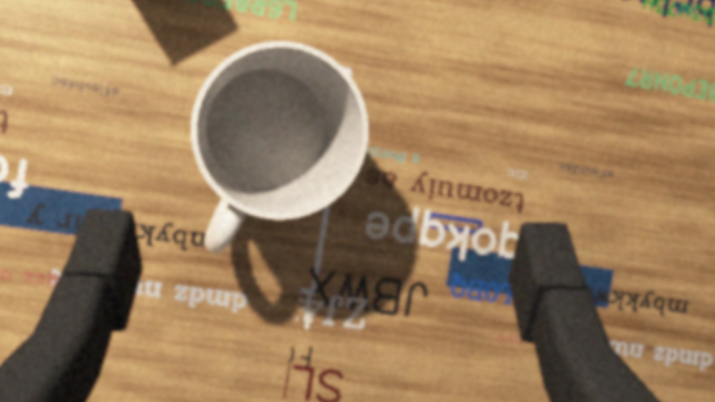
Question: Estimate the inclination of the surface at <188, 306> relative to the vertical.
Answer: 90 degrees

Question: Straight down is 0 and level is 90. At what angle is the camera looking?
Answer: 12 degrees

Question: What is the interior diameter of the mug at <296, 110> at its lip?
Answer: 7.5 cm

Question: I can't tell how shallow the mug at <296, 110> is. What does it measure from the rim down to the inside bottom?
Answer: 9.5 cm

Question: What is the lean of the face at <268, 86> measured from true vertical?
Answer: 90 degrees

